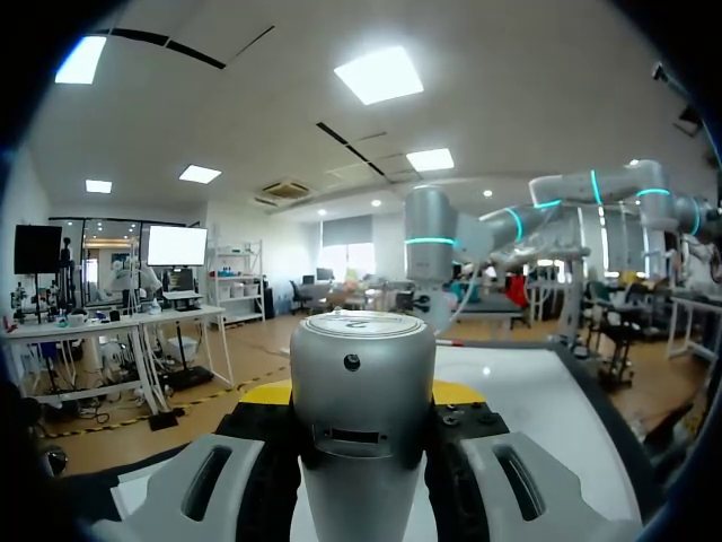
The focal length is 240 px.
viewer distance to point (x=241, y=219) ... 15.5 feet.
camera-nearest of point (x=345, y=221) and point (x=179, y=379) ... Point (x=179, y=379).
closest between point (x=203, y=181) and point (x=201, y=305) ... Point (x=201, y=305).
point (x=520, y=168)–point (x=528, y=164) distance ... 0.6 feet.
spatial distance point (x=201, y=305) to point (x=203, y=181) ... 8.2 feet.
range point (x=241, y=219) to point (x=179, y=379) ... 13.2 feet.
